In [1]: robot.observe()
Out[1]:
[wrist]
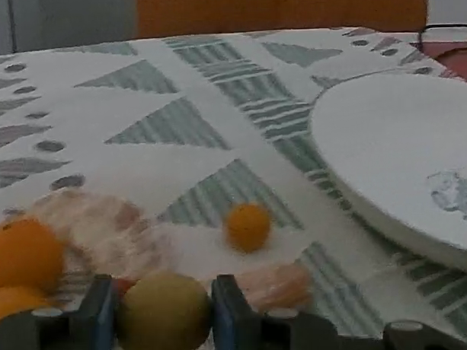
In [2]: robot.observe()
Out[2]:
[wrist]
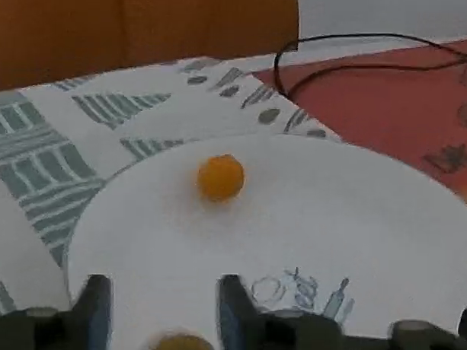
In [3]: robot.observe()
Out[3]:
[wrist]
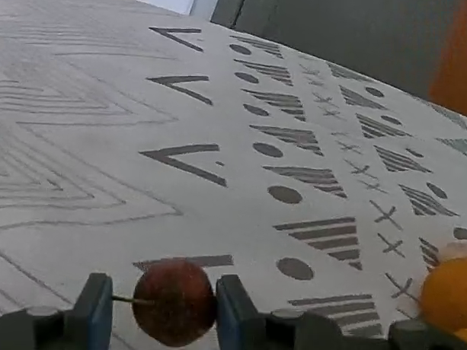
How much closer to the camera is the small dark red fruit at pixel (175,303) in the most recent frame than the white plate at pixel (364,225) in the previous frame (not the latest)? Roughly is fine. 0.16 meters.
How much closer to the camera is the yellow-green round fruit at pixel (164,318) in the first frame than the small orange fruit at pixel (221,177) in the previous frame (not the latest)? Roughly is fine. 0.17 meters.
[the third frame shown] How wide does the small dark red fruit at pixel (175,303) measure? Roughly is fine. 0.02 meters.
